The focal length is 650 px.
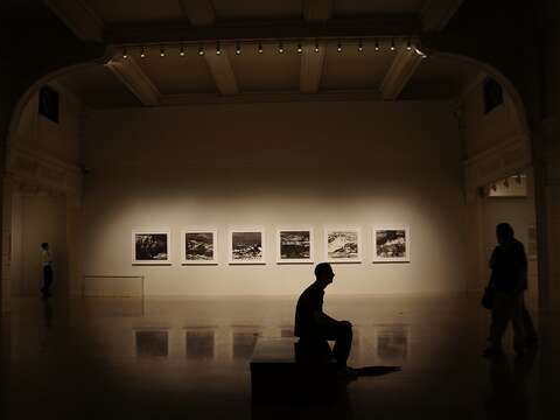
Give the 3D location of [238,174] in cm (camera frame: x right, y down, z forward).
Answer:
(-183, -157, 2886)

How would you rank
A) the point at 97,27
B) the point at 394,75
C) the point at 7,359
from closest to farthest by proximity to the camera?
the point at 7,359
the point at 97,27
the point at 394,75

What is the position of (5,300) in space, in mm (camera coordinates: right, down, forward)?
(-8189, 2697, 19163)

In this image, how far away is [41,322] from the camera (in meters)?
16.4

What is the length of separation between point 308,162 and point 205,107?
519 cm

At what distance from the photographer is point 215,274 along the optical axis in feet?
93.1

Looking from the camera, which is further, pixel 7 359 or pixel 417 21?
pixel 417 21

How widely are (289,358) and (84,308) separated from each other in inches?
577

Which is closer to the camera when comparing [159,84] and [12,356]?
[12,356]

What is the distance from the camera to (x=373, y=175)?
28.8m

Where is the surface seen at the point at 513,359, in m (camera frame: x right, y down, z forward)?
(3.61, 2.32, 10.25)

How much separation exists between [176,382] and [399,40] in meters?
14.2

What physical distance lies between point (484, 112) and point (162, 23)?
43.1 feet

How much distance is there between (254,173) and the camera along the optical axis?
2885 cm

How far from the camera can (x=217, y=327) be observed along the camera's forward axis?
1520 centimetres

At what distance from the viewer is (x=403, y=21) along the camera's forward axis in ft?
63.2

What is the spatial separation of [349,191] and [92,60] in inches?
525

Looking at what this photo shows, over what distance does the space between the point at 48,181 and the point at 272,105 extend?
33.4ft

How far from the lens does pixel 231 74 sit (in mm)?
25241

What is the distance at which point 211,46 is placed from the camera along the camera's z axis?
1981 centimetres

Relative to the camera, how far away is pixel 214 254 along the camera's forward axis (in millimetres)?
28437

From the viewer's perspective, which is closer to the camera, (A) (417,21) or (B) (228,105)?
(A) (417,21)

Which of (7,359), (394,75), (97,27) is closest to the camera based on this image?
(7,359)
